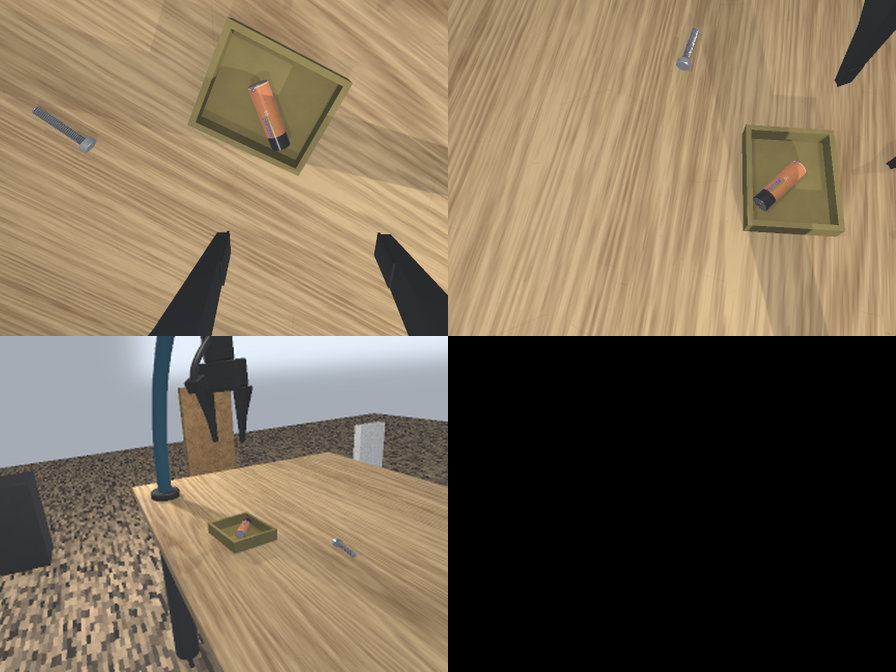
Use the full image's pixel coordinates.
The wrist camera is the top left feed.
- Which of the bolt and the battery is closer to the fingertips of the robot arm?
= battery
